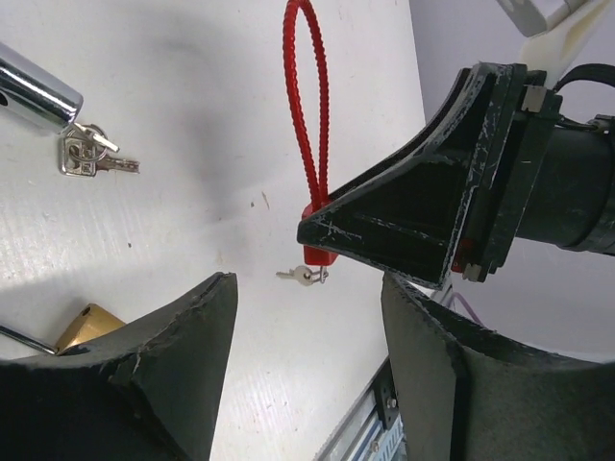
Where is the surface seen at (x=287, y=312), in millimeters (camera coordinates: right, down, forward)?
(-17, 65, 313)

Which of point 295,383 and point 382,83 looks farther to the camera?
point 382,83

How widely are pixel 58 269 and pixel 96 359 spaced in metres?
0.14

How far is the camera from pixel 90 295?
0.604 ft

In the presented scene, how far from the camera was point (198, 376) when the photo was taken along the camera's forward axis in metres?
0.10

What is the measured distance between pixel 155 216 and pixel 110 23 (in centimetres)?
10.6

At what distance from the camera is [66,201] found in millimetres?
178

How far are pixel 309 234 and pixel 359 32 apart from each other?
372mm

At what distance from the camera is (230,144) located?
27.0cm

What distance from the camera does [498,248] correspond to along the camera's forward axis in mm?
169

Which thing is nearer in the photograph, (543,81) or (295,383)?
(543,81)

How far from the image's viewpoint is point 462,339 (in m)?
0.08

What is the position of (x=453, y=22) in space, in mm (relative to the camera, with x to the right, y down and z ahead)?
(253, -370, 651)

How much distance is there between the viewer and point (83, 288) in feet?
0.59

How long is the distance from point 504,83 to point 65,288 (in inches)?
8.26

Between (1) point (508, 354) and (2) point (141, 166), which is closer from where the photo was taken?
(1) point (508, 354)

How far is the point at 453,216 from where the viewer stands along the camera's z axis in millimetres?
169

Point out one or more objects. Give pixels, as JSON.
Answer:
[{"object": "small key", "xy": [306, 277]}]
